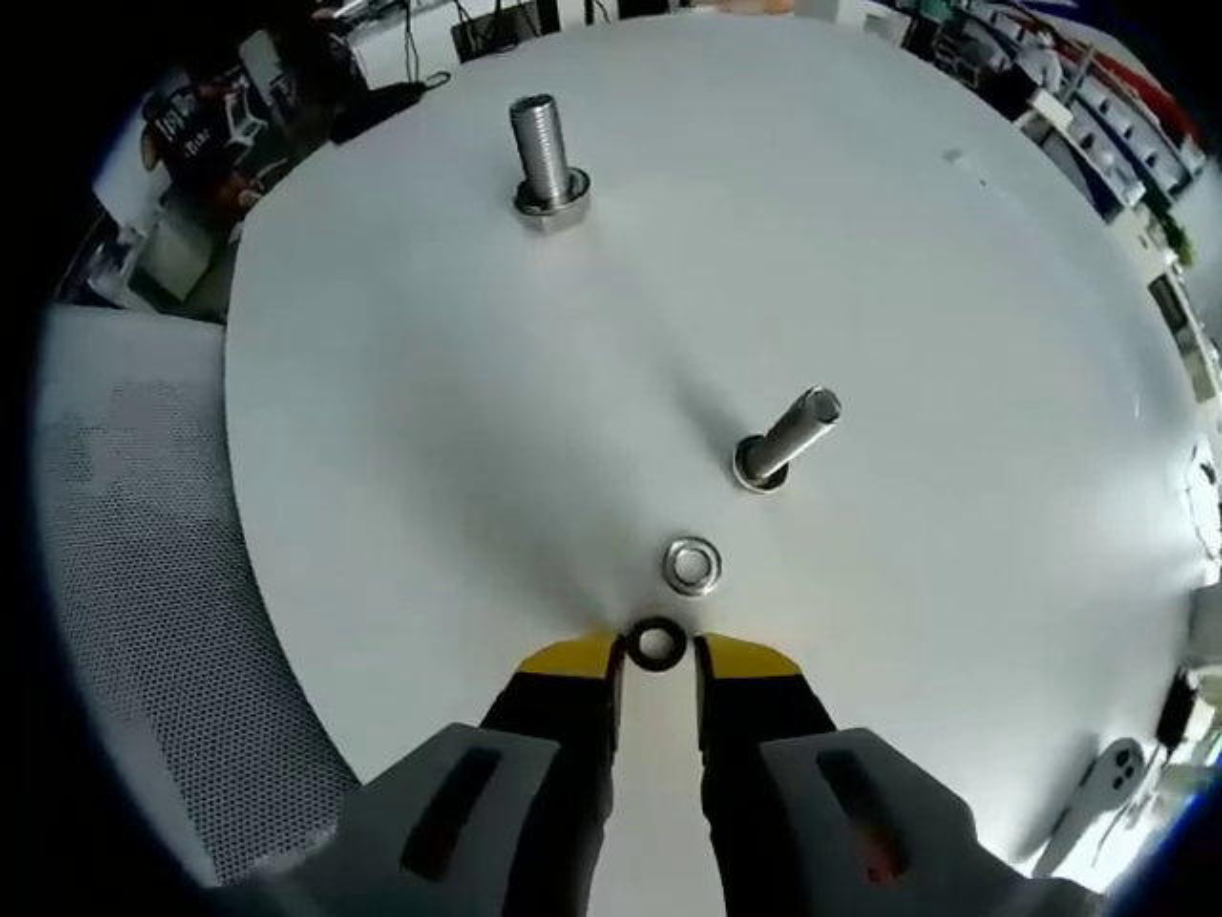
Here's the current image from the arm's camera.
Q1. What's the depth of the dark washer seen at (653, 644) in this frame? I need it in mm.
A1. 118 millimeters

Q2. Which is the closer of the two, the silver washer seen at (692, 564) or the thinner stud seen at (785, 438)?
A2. the thinner stud

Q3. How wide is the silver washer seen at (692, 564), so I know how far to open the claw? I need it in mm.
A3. 18 millimeters

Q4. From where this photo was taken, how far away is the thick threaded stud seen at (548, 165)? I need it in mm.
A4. 125 millimeters

